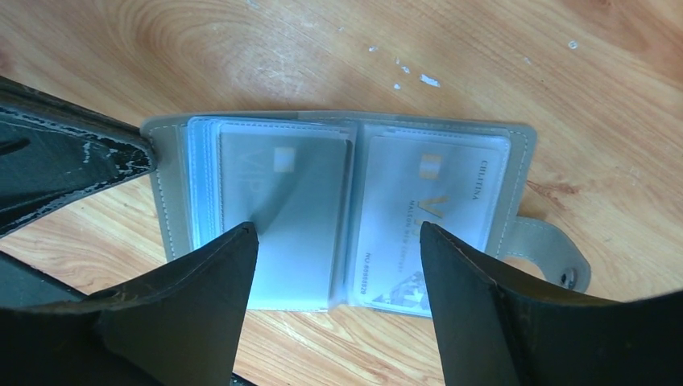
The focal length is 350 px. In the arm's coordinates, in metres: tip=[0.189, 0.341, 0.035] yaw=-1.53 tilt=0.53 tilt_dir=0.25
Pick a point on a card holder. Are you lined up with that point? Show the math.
Card holder: at (337, 177)
Going straight down, the gripper lands at: (324, 232)
Error right in the image ≈ 0.006 m
Error up in the image ≈ 0.026 m
Image right, in the arm's axes = (cos(yaw), sin(yaw)) = (cos(-1.53), sin(-1.53)) = (0.041, -0.999)
Image up, in the arm's axes = (-sin(yaw), cos(yaw)) = (0.999, 0.041)
Move = error right × image right + error up × image up = 0.006 × (0.041, -0.999) + 0.026 × (0.999, 0.041) = (0.026, -0.005) m
Goal = tip + move = (0.189, 0.341) + (0.026, -0.005) = (0.215, 0.336) m
Length of the move = √(0.026² + (-0.005)²) = 0.026 m
Lined up (within 0.02 m)? 0.026 ≥ 0.02, so no
